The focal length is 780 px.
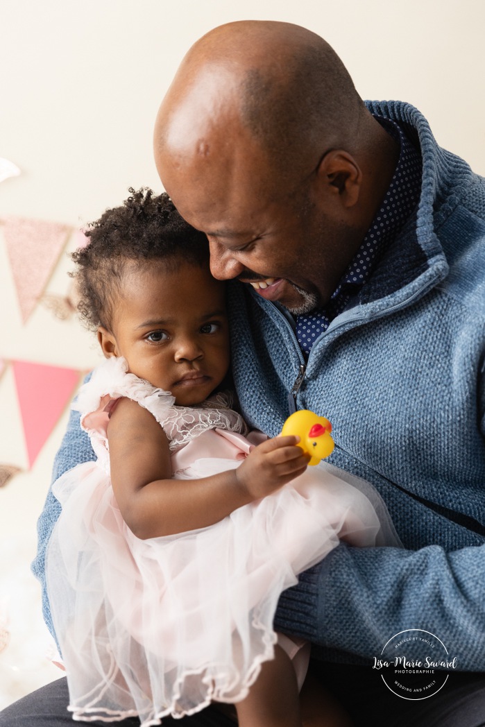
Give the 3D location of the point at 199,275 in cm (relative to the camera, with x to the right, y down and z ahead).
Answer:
(-7, -15, 135)

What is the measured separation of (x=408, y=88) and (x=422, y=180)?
0.80m

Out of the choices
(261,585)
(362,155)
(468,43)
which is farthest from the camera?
(468,43)

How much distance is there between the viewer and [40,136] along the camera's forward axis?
200 centimetres

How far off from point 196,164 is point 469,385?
1.71ft

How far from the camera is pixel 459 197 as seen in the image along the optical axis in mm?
1268

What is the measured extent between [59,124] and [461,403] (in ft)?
4.34

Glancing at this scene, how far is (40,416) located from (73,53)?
0.95 meters

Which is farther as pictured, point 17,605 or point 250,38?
point 17,605

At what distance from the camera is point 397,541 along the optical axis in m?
1.25

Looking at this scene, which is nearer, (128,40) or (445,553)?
(445,553)

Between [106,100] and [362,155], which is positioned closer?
[362,155]

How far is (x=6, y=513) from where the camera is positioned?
215 cm

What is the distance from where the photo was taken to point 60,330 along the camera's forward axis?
2.12 m

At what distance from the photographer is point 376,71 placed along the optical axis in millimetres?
1910

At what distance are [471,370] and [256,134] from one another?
18.3 inches

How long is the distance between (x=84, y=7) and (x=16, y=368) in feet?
3.10

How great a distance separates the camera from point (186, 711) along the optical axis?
41.5 inches

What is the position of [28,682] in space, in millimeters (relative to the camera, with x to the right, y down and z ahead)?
(-478, 713, 1753)

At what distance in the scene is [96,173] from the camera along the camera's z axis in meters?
2.03

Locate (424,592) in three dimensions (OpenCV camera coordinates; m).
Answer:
(0.26, 0.33, 1.12)

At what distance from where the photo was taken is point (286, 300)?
4.44 ft

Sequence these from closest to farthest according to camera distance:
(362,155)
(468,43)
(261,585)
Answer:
(261,585) < (362,155) < (468,43)
